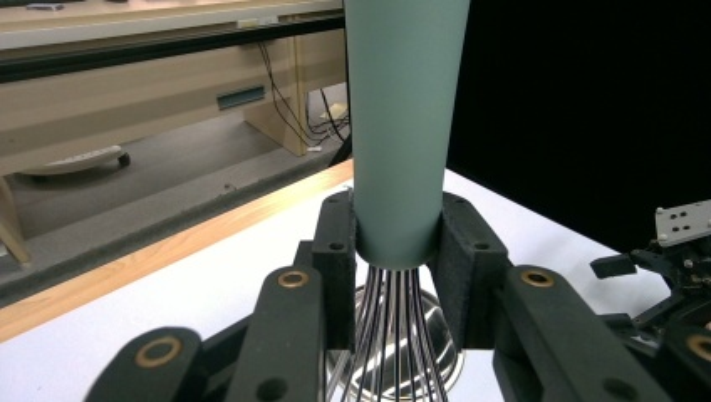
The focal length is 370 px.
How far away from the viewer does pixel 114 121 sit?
4.160ft

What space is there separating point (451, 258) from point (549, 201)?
1.221 meters

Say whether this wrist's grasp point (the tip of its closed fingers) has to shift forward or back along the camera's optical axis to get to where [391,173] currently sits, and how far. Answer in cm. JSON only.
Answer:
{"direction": "back", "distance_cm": 3.5}

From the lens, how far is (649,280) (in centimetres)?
44.6

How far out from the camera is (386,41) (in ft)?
0.220

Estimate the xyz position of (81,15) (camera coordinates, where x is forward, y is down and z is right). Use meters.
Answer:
(1.075, -0.553, -0.817)

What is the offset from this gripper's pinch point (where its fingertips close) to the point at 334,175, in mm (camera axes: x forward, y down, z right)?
(532, -54, -47)

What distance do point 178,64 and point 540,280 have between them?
1.495 metres

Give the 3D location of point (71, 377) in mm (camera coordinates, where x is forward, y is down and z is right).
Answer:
(338, 165, -266)

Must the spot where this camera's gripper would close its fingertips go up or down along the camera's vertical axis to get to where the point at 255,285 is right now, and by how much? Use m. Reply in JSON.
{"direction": "down", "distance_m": 0.092}

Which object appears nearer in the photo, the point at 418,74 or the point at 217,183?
the point at 418,74

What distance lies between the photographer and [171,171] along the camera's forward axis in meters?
1.762

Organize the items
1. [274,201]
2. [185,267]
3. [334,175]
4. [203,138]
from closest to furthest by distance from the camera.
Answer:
[185,267] → [274,201] → [334,175] → [203,138]

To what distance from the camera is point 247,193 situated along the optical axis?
1.635m

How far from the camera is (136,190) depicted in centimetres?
163.4

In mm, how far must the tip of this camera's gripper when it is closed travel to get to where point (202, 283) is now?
380

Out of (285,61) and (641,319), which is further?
(285,61)

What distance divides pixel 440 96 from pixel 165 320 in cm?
41.3

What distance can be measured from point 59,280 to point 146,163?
0.747 metres

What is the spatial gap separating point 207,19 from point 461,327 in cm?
139.2

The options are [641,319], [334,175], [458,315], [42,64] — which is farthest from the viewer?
[42,64]

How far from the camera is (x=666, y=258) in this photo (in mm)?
355

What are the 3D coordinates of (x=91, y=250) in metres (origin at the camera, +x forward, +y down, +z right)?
(1.339, 0.182, -0.980)

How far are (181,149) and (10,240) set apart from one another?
2.810 ft

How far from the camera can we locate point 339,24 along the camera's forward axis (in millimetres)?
1331

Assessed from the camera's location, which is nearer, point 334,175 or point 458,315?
point 458,315

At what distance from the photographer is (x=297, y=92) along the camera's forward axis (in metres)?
1.669
